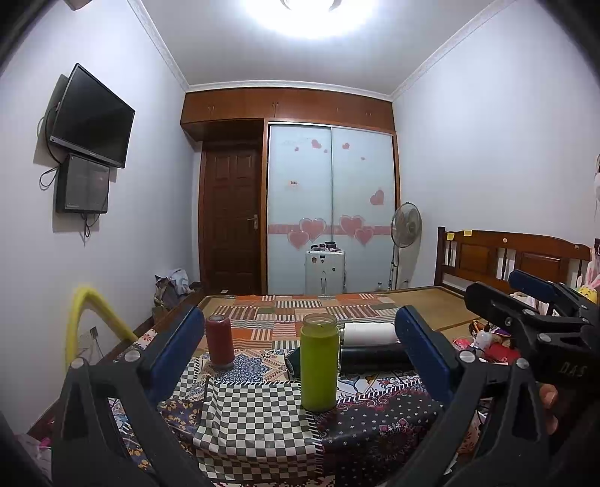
point x=237, y=159 further from lens than point x=257, y=411 yes
Looking at this photo, is point x=375, y=59 farther from the camera than point x=378, y=150? no
What's the distance from my viewpoint to point x=183, y=120? No need to be exact. around 2.1 m
how far between point x=237, y=159 and point x=257, y=411
No need to be exact. around 3.0 m
Check whether the distance from the camera to point x=210, y=124 is below 1 m. no
What's the camera depth reading for point x=370, y=193? No need to be exact. around 2.4 m
Next, the distance between point x=378, y=150 and point x=183, y=120. No need to be exact. around 2.3 m
Measure point x=370, y=193 to point x=210, y=124, straight line. No need to be exact. around 2.0 m
